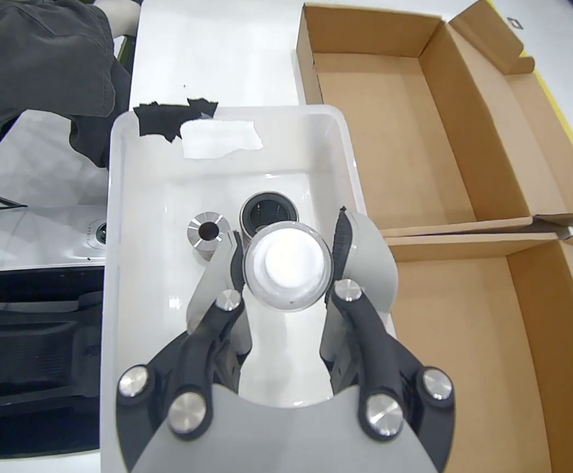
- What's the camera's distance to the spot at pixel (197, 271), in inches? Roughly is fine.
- 11 inches
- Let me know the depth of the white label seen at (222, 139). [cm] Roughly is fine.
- 25 centimeters
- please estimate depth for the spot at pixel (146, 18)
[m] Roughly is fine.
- 0.37 meters
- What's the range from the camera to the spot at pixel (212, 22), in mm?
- 383 millimeters
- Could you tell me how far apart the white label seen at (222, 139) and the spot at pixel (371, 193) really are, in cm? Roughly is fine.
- 19 centimeters
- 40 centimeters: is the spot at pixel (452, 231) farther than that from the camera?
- no
